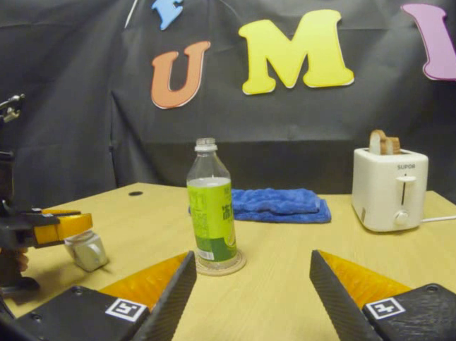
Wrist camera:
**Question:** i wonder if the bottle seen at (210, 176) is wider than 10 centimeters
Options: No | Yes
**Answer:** No

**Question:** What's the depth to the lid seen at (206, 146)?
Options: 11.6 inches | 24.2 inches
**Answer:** 11.6 inches

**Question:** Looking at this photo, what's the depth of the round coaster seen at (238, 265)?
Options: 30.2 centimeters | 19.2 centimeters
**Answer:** 30.2 centimeters

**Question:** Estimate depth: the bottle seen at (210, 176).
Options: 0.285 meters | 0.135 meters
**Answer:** 0.285 meters

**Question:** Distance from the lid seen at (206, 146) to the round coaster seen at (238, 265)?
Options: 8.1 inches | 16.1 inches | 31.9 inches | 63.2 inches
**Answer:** 8.1 inches

